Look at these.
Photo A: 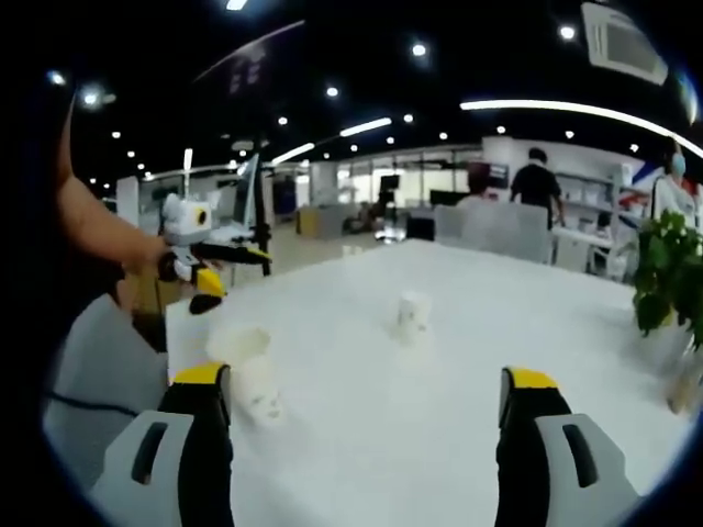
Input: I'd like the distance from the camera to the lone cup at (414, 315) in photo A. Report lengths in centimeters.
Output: ~36cm
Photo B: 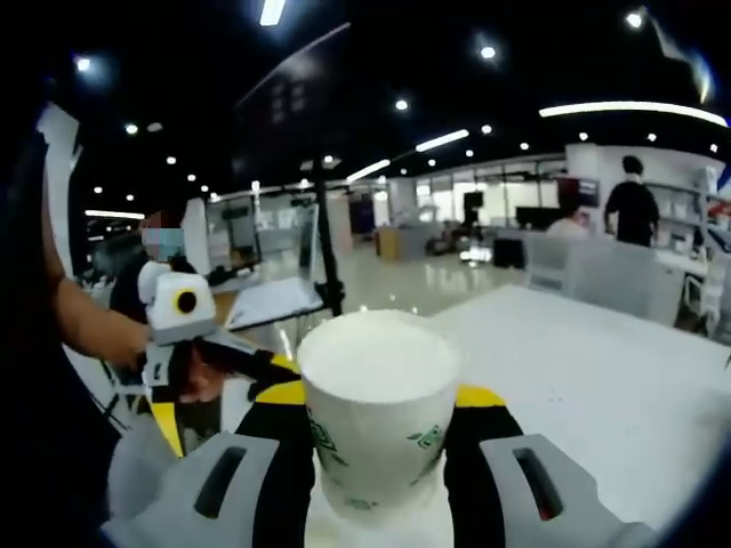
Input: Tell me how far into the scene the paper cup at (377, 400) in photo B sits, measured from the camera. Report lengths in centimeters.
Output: ~6cm
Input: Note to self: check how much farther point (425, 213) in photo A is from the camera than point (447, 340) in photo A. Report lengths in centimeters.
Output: ~438cm
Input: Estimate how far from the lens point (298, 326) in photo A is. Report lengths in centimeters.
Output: ~44cm
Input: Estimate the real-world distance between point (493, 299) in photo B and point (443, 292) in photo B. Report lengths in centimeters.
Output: ~264cm
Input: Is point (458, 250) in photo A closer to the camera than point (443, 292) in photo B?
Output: yes
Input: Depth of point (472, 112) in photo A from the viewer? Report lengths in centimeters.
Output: ~339cm
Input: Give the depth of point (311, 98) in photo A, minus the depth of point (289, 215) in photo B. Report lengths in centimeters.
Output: -302cm
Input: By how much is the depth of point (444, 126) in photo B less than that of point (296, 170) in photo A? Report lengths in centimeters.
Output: 183cm
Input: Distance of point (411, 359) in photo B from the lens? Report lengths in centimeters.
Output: ~7cm
